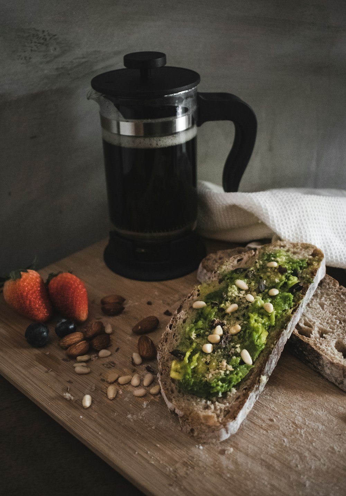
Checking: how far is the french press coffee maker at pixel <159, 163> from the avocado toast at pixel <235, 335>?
0.166 m

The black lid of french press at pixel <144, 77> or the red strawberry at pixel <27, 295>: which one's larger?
the black lid of french press

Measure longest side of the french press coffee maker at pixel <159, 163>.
0.196 m

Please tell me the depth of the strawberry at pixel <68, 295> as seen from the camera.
0.594 m

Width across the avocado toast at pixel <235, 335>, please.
0.083 m

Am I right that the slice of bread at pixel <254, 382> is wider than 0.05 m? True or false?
true

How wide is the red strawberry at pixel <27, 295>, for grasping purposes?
0.034 m

